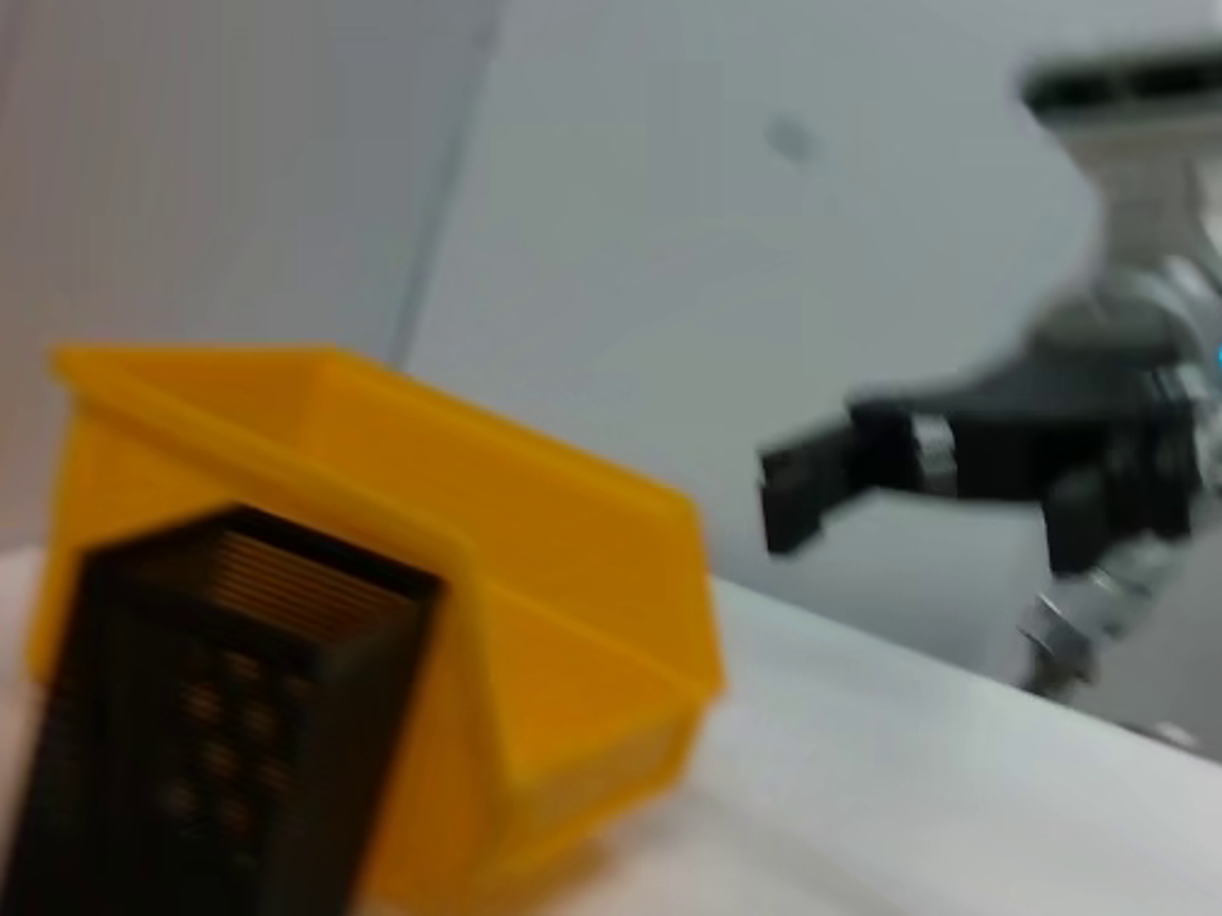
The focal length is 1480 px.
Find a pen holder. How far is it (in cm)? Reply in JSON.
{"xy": [207, 725], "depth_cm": 35.2}
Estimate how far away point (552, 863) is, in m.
0.493
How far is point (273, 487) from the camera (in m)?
0.449
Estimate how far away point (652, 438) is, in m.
0.895
